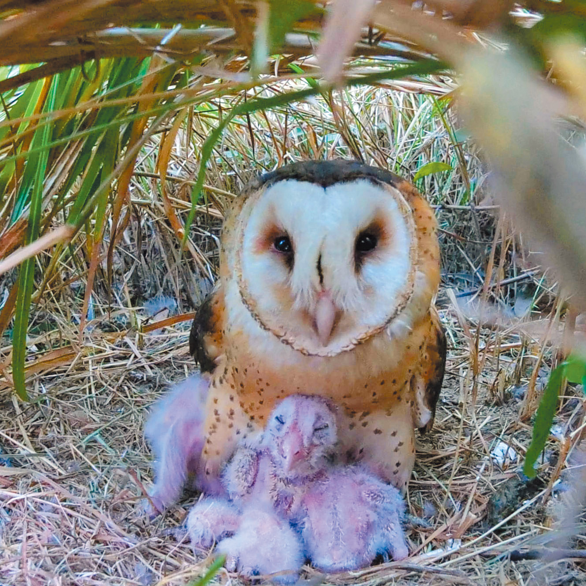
Which is closer to the camera if you compare pixel (382,525) and the small green leaf at (544,419)?
Answer: The small green leaf at (544,419) sits closer.
Range to pixel (403,309)?
Answer: Approximately 71 cm.
Estimate depth: pixel (212,450).
Answer: Approximately 77 cm.
please estimate depth for pixel (265,452)
Answer: Roughly 74 cm.
For the log: distance between pixel (265,452) and the small green leaf at (544,419)?
Answer: Straight line: 29 cm.
